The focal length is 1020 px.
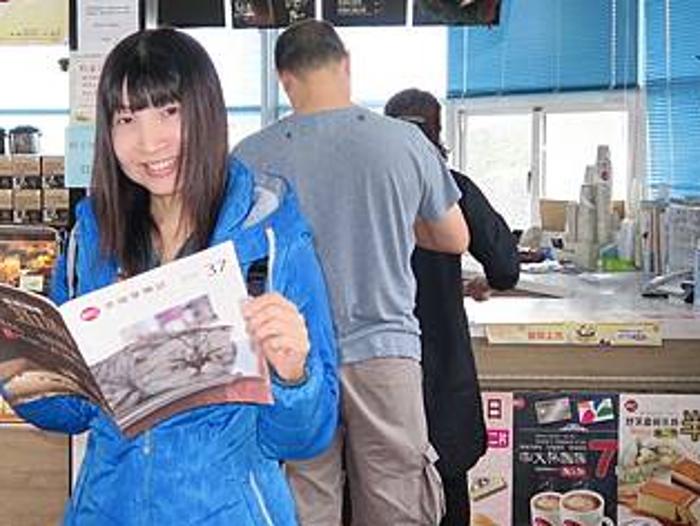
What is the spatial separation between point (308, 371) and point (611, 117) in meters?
5.88

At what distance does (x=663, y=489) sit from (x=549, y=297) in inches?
52.6

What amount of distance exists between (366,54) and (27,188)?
473 centimetres

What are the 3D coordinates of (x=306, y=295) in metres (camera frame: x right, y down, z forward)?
(-0.07, 0.05, 1.71)

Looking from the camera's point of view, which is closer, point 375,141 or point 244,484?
point 244,484

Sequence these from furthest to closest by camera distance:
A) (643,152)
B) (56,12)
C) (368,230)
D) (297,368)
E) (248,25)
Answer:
(643,152) > (248,25) > (56,12) > (368,230) > (297,368)

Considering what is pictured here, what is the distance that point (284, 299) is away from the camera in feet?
5.26

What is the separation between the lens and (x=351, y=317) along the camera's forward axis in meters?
2.78

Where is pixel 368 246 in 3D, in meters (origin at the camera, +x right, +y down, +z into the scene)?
(0.05, -0.05, 2.75)

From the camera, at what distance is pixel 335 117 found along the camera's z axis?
279cm

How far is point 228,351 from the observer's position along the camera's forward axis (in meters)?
1.54

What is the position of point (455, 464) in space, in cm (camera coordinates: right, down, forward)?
(32, 62, 328)

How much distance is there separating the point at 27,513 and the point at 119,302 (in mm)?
2668

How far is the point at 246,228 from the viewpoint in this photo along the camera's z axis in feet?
5.48

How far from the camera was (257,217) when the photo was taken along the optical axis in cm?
169

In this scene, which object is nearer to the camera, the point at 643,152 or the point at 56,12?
the point at 56,12

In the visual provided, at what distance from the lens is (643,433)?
3966 mm

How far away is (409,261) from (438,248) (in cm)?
21

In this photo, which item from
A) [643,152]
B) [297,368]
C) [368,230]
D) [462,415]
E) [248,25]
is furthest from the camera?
[643,152]

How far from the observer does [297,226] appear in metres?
1.73

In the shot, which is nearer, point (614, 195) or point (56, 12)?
point (56, 12)

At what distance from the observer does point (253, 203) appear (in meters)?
1.71

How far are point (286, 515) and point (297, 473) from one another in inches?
43.3
